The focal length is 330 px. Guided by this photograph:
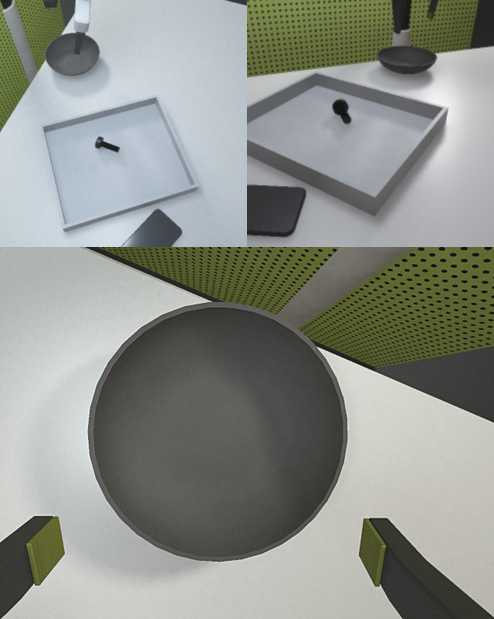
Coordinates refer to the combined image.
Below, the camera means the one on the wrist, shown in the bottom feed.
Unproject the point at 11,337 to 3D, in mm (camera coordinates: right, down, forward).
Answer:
(-149, -60, 208)

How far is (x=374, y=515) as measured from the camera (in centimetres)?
25.9

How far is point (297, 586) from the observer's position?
0.254 metres

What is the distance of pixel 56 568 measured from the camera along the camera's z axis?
0.740 ft

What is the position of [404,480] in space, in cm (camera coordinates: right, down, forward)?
(12.4, 3.7, 26.0)

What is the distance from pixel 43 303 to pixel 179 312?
9.5 cm

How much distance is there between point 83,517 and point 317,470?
0.532 feet

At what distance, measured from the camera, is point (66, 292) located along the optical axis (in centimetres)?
21.1

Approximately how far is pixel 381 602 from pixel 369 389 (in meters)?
0.171

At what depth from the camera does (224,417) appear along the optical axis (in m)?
0.230

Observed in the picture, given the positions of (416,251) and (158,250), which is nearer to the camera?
(416,251)

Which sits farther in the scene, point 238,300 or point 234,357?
point 238,300

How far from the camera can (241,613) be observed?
0.818 feet

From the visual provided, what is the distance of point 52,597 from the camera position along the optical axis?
227 mm

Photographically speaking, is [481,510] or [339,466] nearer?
[339,466]

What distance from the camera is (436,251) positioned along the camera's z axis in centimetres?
40.2

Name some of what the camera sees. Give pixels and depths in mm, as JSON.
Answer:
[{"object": "bowl", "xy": [218, 432], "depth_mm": 230}]

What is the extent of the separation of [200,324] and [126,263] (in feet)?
2.521
